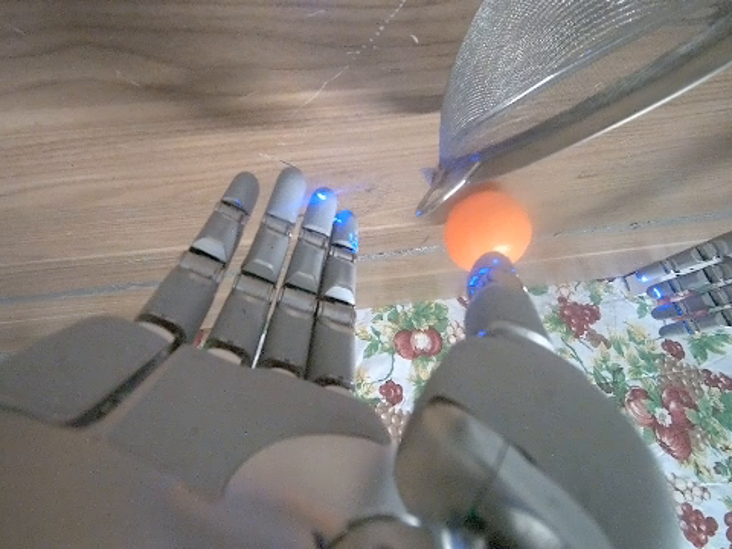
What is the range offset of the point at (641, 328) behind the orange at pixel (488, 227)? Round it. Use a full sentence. Measured from the camera, the point at (641, 328) sits behind the orange at pixel (488, 227) by 45 cm.
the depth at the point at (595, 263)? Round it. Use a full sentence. The point at (595, 263) has a depth from the camera of 67 cm.
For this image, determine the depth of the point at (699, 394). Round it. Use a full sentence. The point at (699, 394) is at a depth of 73 cm.
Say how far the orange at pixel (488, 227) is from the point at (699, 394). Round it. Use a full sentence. The orange at pixel (488, 227) and the point at (699, 394) are 72 cm apart.
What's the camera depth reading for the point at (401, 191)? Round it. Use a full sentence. The distance between the lens and the point at (401, 191) is 32 cm.
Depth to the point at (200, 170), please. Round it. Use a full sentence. The picture puts the point at (200, 170) at a depth of 24 cm.
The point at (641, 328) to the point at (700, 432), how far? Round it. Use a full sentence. distance from the point at (641, 328) to the point at (700, 432) is roughly 19 cm
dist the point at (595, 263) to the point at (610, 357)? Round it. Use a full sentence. The 3D distance between the point at (595, 263) and the point at (610, 357) comes to 19 cm.
